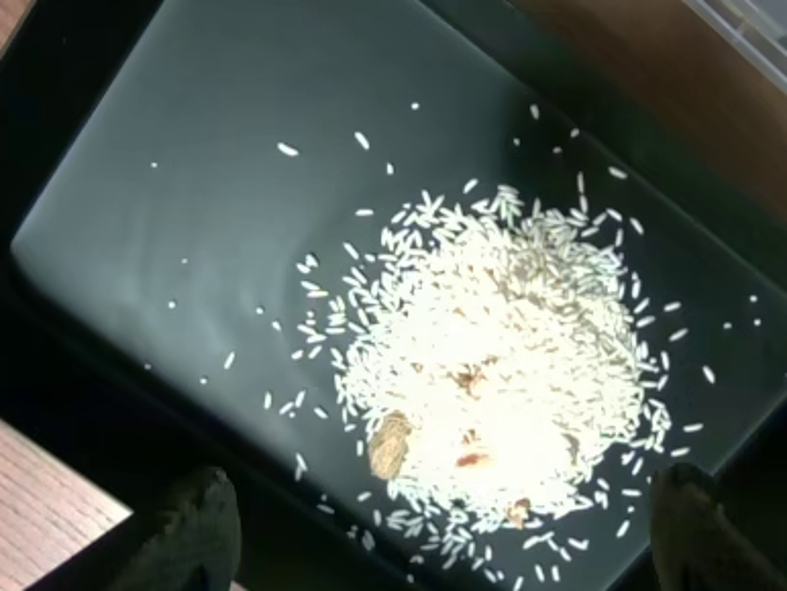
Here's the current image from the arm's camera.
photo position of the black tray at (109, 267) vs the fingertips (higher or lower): higher
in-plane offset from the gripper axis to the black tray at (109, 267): 0.113m left, then 0.029m down
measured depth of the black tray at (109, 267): 0.229m
